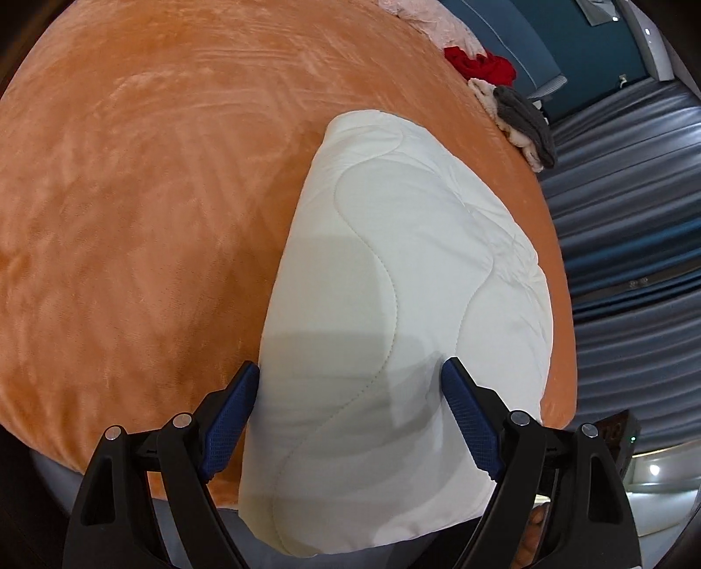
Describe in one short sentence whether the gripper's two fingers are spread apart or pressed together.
The gripper's two fingers are spread apart.
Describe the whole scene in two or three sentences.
A white quilted item with wavy stitching lies on a plush orange cover, with a black gripper with blue pads in front of it. Some red, dark grey and pale fabric items lie at the far edge of the cover. Grey-blue curtains hang on the right.
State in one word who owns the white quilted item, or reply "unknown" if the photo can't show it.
Unknown
Okay, how far behind the white quilted garment at pixel (394,271) does the spot at (258,125) sit?
0.060 m
Who's closer to the camera, the spot at (392,355) or the spot at (547,395)?
the spot at (392,355)
